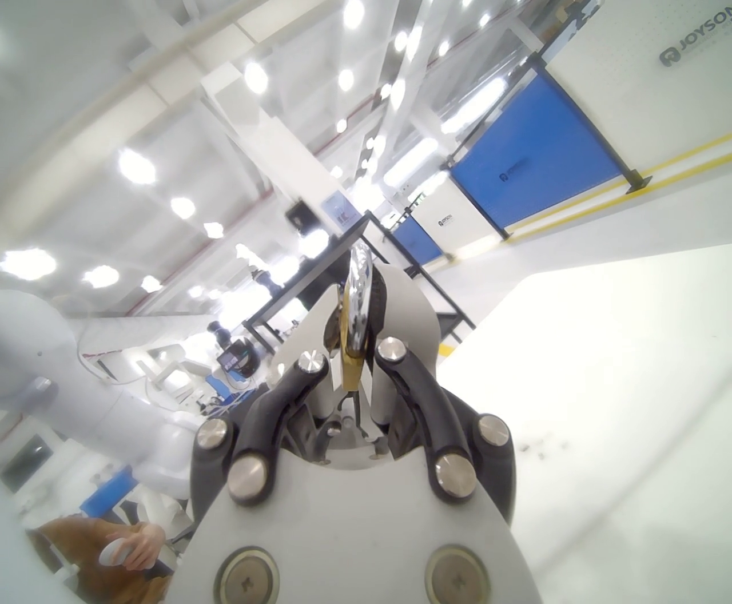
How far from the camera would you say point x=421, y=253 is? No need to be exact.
4.5 m

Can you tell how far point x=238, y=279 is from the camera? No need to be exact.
6.0 m

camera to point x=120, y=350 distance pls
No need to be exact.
4.4 m

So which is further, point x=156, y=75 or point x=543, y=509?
Point x=156, y=75

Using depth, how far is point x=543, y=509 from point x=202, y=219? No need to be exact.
5.5 m

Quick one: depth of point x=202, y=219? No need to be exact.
4.7 m

